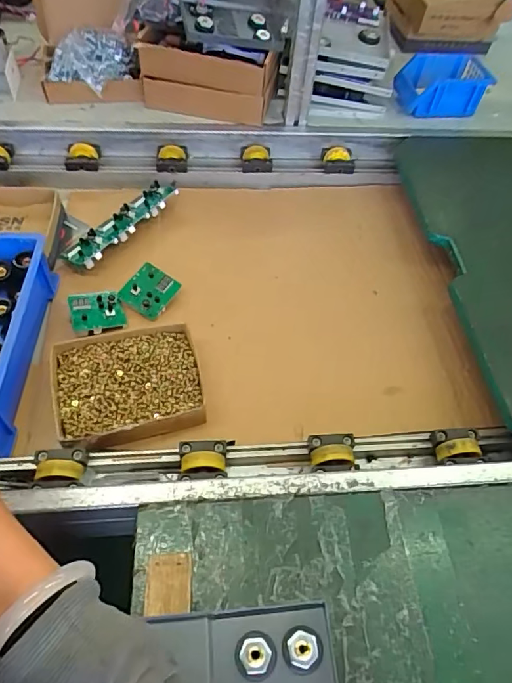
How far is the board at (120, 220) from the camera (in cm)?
76.5
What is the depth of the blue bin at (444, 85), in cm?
89.8
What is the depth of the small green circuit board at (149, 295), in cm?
68.4
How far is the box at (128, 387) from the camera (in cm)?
59.4
